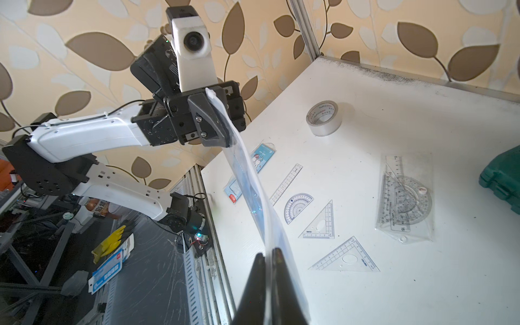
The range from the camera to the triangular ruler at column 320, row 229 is 41.1 cm.
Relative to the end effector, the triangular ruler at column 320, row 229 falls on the right.
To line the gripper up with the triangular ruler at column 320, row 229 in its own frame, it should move 12.4 cm to the right and 22.8 cm down.
